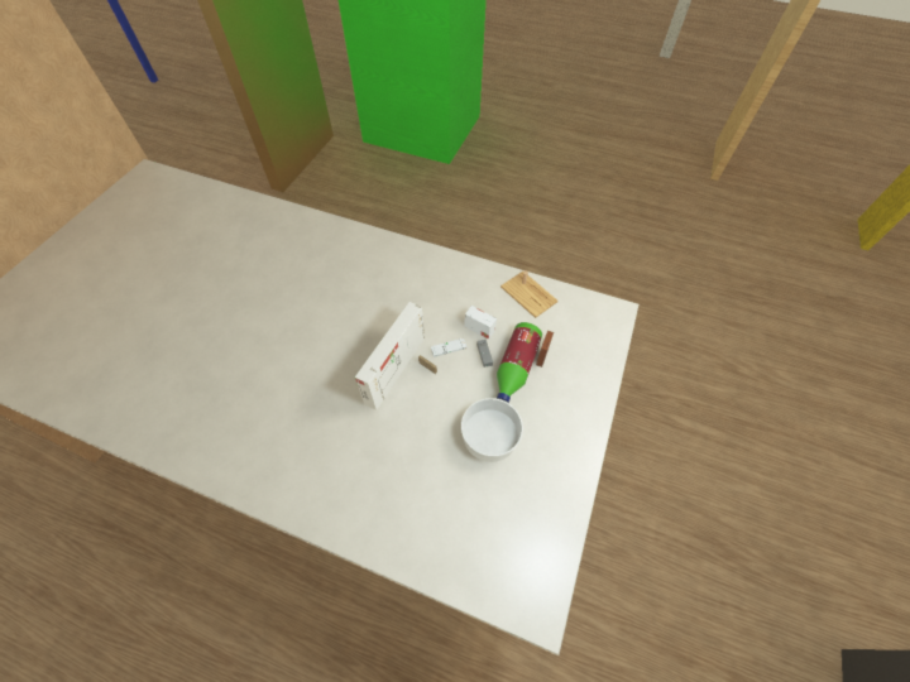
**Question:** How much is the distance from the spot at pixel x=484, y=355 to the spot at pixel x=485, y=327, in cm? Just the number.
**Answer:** 6.7

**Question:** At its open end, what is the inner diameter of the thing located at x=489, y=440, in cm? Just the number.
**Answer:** 12.3

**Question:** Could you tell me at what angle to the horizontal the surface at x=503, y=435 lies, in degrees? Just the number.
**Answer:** 0

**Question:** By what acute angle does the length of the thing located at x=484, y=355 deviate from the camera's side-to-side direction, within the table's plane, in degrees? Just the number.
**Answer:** 77

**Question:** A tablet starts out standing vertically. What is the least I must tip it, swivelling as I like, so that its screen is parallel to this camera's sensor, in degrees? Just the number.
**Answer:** 57

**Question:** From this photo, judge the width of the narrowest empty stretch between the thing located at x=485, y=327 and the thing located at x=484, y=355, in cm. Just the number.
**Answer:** 1.3

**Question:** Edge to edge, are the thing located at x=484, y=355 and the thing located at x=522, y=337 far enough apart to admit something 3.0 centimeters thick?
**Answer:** no

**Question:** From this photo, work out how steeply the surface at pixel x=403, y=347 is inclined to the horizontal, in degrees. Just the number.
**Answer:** 90

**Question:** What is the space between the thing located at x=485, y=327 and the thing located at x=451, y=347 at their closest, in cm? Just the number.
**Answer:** 3.5

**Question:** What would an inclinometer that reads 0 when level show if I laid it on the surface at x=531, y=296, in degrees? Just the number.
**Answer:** 5

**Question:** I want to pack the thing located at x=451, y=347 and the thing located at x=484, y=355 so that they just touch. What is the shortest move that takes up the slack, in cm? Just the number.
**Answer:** 2.6

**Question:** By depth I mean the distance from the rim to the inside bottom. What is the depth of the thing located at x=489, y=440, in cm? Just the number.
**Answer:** 4.3

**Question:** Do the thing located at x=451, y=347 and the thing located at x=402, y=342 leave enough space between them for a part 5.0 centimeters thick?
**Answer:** no

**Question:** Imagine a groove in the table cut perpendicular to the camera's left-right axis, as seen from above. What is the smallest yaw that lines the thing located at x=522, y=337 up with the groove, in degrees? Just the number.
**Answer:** 21

